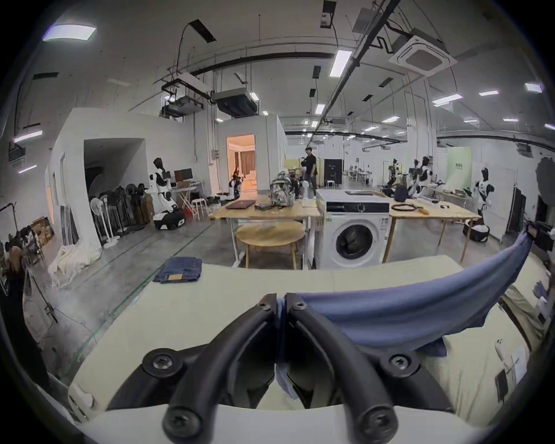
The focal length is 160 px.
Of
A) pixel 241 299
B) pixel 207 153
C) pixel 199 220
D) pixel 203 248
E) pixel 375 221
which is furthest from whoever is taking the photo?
pixel 207 153

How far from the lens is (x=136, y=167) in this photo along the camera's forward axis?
3.451 metres

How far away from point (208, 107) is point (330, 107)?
16.016ft

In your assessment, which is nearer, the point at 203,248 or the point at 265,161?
the point at 203,248

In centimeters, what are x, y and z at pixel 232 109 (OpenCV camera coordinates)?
(-149.5, -374.6, 454.2)

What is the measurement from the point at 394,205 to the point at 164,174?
398.4 centimetres

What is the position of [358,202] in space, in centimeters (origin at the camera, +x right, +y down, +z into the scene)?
(65.2, -16.2, 121.7)

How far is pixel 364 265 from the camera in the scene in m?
1.391

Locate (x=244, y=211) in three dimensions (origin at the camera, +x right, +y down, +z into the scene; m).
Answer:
(-0.302, -0.098, 1.471)

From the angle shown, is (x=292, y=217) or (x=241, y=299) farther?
(x=292, y=217)

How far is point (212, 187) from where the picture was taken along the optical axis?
5.738 m

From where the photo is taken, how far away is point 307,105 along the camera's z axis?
23.942 ft

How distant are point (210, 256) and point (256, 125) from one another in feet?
17.459

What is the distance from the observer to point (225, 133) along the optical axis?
221.39 inches

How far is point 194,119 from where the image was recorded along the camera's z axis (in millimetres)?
4788

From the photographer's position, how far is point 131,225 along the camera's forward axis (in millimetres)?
3348

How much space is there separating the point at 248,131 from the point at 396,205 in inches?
226.40

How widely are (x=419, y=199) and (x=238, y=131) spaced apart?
19.988 ft

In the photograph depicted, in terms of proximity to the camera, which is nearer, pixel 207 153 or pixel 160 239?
pixel 160 239

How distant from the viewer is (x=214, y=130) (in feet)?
17.753

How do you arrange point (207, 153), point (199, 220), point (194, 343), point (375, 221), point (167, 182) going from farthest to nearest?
point (207, 153) > point (199, 220) > point (167, 182) > point (375, 221) > point (194, 343)

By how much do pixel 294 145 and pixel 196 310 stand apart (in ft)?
28.065

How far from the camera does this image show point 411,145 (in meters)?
4.588
